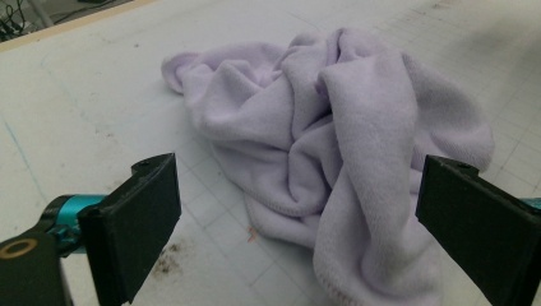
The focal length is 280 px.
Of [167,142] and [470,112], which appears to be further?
[167,142]

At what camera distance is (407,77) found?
0.514 ft

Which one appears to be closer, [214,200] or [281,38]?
[214,200]

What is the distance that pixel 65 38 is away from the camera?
332 mm

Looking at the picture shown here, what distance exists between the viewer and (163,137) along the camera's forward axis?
0.765 ft

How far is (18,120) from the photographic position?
0.245 metres

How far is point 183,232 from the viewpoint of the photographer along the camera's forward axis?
181mm

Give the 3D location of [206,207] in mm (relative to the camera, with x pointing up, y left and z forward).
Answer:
(-38, 45, 193)

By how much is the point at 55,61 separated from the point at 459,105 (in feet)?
1.274

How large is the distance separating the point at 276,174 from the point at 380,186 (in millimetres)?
78

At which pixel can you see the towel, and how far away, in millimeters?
[332,139], 164 millimeters

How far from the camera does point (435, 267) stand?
15.9 cm

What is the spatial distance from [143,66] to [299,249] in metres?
0.249

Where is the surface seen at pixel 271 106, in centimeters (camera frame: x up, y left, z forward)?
(3.0, 0.0, 17.9)

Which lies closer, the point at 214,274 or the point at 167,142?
the point at 214,274

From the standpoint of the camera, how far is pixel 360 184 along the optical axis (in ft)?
0.450

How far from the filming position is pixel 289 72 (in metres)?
0.182

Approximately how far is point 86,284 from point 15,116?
18.6 cm
